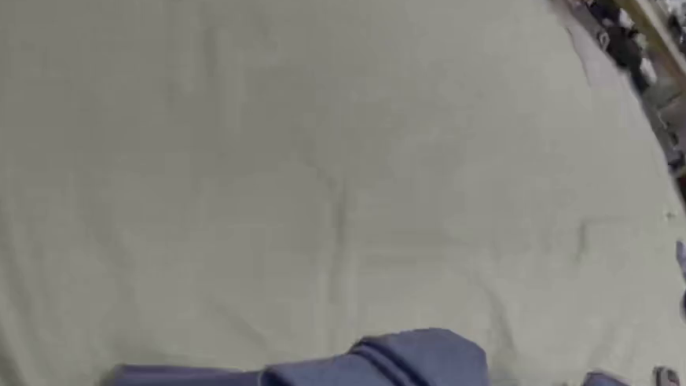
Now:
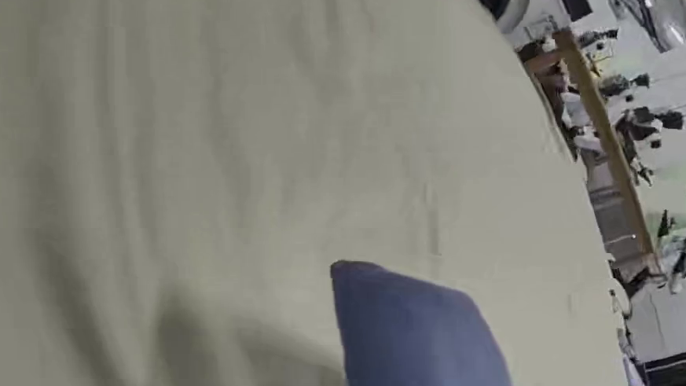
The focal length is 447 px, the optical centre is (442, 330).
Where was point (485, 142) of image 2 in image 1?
[444, 92]
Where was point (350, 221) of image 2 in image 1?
[225, 249]
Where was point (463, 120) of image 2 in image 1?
[405, 80]
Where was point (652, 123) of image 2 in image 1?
out of view
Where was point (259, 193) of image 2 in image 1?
[127, 263]
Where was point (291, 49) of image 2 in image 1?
[155, 111]
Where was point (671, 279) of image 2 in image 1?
out of view
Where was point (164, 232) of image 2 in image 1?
[55, 325]
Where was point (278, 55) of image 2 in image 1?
[141, 125]
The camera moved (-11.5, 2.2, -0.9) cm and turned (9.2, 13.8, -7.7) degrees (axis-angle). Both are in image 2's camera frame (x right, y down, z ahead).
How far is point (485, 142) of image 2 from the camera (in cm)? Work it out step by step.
In image 1: (444, 92)
Lens distortion: too large to triangulate
Depth by eye ≈ 43.4 cm
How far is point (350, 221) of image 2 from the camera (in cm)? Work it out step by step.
In image 1: (225, 249)
Lens distortion: too large to triangulate
Depth by eye ≈ 19.6 cm
